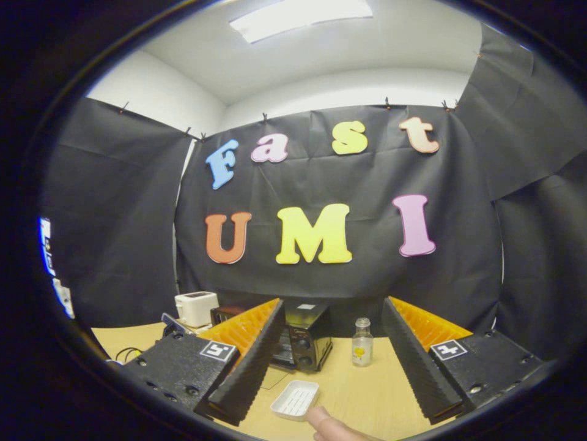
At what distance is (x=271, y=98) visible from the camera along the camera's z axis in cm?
170.2

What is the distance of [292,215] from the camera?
3.134ft

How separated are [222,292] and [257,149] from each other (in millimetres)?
949

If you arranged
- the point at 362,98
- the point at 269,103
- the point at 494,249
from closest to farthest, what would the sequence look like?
the point at 494,249
the point at 362,98
the point at 269,103

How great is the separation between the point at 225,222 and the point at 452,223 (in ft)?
3.795

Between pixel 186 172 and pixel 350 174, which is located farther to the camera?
pixel 186 172

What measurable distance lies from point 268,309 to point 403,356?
106 mm

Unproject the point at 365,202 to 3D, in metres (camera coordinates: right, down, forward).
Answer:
(0.327, -0.096, 0.855)

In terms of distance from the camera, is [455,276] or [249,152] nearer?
[455,276]

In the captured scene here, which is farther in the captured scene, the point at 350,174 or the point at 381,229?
the point at 350,174

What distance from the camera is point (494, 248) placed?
0.511 meters

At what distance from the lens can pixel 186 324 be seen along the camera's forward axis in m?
0.719

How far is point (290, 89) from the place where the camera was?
5.427 ft

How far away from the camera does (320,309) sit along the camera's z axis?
56.8 cm

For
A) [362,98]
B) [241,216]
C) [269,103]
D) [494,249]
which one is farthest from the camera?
[269,103]

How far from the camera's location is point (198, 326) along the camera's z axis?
73.3 centimetres

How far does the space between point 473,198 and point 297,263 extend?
36.17 inches

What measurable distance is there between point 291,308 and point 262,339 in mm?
549

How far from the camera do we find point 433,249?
674mm

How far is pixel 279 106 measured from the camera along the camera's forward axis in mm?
1562

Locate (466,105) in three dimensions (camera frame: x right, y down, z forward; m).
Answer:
(0.914, -0.767, 0.582)

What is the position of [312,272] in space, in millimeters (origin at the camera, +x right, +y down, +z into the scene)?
(78, 262, 849)

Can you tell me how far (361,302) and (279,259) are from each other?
0.435m
